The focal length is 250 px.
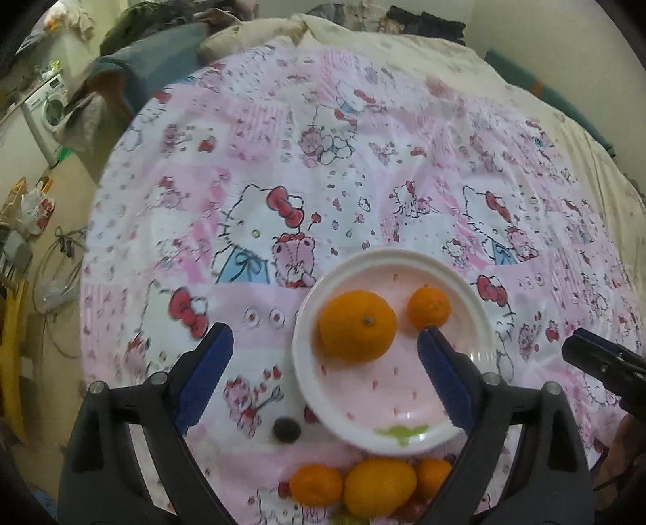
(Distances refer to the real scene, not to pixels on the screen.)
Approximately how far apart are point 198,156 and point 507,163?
0.549 m

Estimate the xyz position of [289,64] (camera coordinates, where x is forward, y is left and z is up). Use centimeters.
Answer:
(44.0, 8.1, 44.8)

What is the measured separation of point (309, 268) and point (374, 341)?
0.330ft

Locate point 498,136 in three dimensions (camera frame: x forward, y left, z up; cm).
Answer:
(42.3, -40.4, 28.6)

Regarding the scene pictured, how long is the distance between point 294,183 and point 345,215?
7.8cm

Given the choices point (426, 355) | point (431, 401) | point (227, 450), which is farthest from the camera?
point (431, 401)

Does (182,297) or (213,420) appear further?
(182,297)

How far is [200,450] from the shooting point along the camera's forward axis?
14.1 centimetres

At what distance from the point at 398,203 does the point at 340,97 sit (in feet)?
0.851

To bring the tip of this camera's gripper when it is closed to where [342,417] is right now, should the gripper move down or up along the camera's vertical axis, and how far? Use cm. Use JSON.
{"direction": "down", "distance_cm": 9.2}

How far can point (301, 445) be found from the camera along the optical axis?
16.7 cm

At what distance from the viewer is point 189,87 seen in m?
0.285

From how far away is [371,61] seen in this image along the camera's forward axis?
0.525 metres

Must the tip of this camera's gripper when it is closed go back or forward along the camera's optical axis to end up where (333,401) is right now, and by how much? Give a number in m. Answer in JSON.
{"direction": "forward", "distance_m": 0.052}

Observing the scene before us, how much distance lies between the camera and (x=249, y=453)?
0.505 ft

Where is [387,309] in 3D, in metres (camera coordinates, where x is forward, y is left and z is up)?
(0.198, -0.052, -0.041)

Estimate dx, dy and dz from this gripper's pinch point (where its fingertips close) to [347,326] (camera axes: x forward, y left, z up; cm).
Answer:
(5.4, -1.7, -1.6)

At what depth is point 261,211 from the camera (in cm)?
26.9

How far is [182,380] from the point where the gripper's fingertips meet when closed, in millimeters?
80

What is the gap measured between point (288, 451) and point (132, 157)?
1.270 feet

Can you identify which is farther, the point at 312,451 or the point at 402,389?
the point at 402,389

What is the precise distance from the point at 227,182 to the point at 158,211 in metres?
0.095

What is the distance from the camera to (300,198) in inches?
11.32

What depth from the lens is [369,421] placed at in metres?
0.177

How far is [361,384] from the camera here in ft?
0.664

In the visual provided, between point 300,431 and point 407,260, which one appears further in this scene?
point 407,260

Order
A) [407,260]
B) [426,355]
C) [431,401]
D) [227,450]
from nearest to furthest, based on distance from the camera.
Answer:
[426,355], [227,450], [431,401], [407,260]
